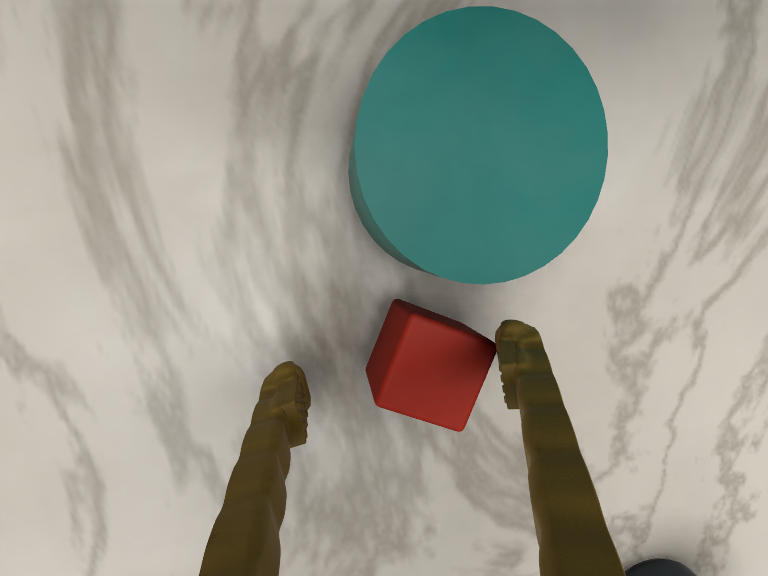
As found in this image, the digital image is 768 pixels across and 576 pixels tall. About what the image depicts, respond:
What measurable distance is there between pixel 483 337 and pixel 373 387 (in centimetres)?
5.7

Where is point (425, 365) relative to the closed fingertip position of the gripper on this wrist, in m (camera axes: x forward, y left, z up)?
(-0.010, -0.011, 0.002)

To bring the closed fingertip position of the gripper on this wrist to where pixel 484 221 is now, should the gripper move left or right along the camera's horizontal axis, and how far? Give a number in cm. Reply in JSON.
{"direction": "right", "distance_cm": 3.5}

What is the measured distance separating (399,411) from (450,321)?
0.172 feet

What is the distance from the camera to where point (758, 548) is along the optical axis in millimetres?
266

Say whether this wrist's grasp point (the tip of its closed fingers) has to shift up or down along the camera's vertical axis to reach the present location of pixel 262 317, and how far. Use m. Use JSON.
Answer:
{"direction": "up", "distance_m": 0.021}

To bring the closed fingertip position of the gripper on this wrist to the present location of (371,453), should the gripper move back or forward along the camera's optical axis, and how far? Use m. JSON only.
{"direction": "forward", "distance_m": 0.041}

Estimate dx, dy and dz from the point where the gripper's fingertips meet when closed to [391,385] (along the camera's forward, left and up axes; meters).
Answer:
(-0.011, 0.004, -0.007)

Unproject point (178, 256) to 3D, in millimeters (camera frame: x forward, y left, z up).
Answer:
(182, 104, 16)

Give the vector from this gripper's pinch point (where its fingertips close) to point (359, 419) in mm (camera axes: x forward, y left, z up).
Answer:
(38, 22, -39)

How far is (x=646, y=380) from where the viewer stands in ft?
0.763

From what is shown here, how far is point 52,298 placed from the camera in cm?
17.5

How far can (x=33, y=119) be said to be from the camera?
0.165 metres

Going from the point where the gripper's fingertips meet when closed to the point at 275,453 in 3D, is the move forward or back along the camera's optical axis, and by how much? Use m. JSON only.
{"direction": "back", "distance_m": 0.061}

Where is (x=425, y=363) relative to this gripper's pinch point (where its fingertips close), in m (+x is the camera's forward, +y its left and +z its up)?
(-0.010, -0.011, 0.003)

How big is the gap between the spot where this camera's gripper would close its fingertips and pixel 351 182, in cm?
9.1

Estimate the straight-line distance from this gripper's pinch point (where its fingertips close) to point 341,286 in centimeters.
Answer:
5.5

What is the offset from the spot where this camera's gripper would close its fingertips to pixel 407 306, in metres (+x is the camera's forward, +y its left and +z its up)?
(0.005, -0.004, 0.028)

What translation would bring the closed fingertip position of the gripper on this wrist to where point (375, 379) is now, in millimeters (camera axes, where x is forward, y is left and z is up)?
(2, 12, -7)

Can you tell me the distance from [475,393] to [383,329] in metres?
0.057
